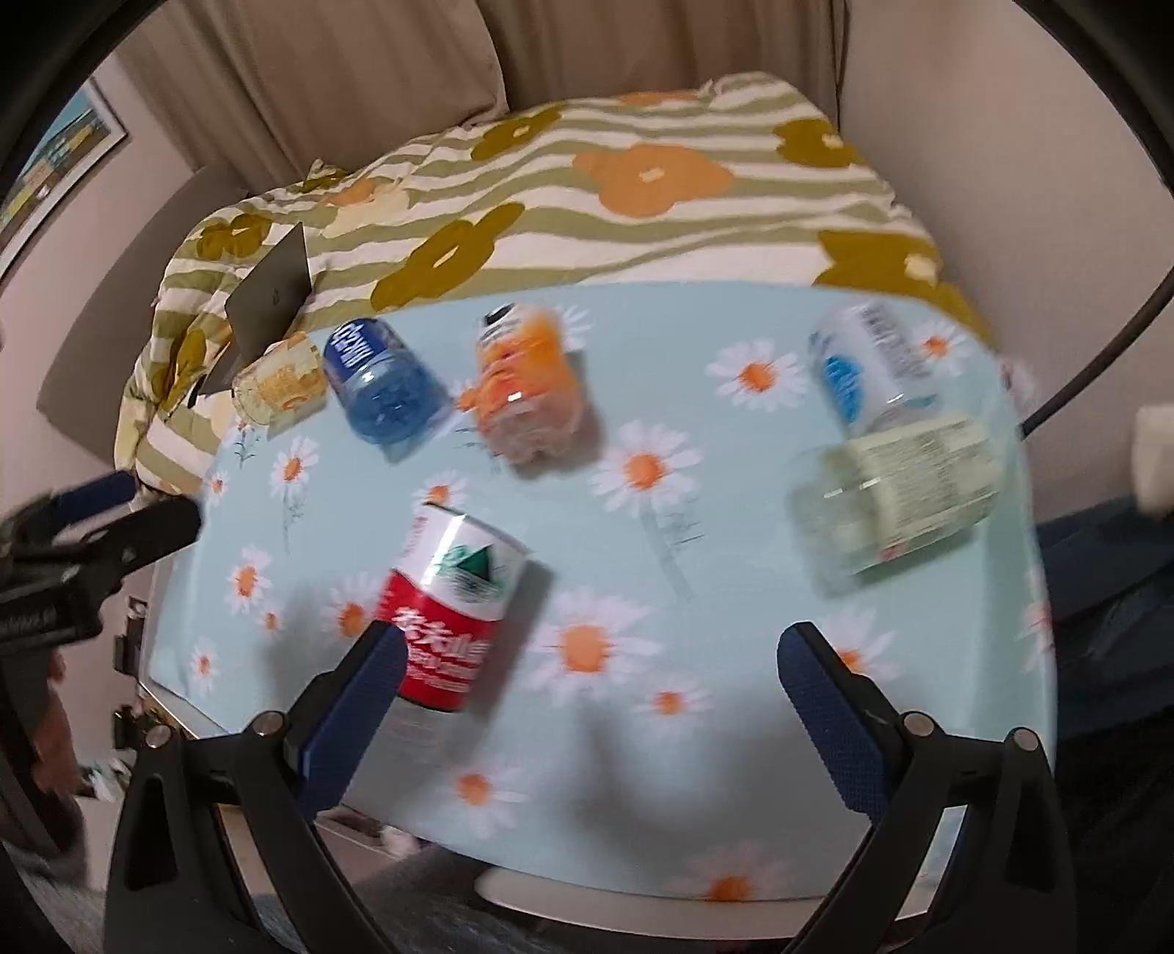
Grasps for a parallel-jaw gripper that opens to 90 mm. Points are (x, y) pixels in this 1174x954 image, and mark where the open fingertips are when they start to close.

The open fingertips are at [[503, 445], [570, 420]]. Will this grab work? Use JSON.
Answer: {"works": false, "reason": "too_narrow"}

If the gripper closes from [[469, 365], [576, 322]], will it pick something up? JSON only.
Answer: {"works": true}

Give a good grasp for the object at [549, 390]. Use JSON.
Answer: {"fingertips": [[463, 398], [607, 370]]}

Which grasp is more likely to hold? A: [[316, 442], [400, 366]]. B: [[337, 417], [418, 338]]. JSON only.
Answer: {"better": "B", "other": "finger_hits_object"}

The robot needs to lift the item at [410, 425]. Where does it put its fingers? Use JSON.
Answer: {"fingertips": [[335, 415], [419, 339]]}

